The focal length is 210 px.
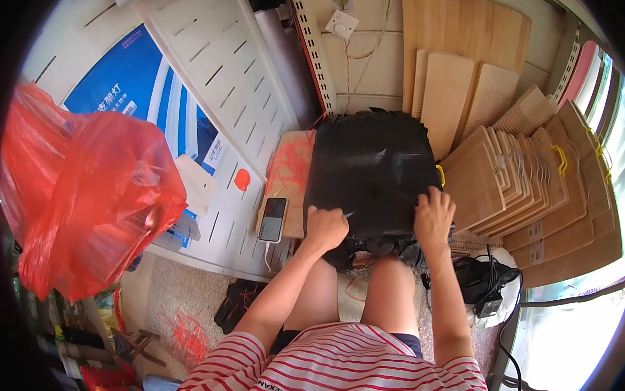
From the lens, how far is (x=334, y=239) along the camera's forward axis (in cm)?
42.5

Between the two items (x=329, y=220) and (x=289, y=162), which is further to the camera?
(x=289, y=162)

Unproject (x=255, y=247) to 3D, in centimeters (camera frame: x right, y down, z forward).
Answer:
(-20.4, 18.7, 72.5)

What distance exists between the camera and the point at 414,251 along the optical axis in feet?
1.546

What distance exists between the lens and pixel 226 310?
3.037ft

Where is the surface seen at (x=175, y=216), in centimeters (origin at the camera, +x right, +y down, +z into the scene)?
(-25.2, 3.9, 33.0)

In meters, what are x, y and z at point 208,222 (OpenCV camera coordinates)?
(-0.263, 0.067, 0.487)

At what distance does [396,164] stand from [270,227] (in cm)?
41.6

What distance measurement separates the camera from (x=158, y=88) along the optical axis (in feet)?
0.952

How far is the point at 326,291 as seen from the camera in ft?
1.638

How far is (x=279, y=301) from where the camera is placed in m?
0.364

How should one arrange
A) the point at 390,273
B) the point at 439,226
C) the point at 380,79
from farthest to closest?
the point at 380,79, the point at 390,273, the point at 439,226

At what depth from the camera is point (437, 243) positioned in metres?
0.354

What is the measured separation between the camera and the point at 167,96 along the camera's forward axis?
316 millimetres

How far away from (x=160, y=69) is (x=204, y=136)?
20.2 centimetres

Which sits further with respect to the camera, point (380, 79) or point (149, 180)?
point (380, 79)

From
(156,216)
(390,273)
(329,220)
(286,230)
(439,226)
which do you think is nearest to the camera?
(156,216)

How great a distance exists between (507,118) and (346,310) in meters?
1.052

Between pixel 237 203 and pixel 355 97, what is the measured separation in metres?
0.597

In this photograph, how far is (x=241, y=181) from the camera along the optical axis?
62.2 centimetres

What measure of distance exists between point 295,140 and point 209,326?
1.126 meters

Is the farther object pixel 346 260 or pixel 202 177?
pixel 346 260

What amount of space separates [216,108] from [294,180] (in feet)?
1.134
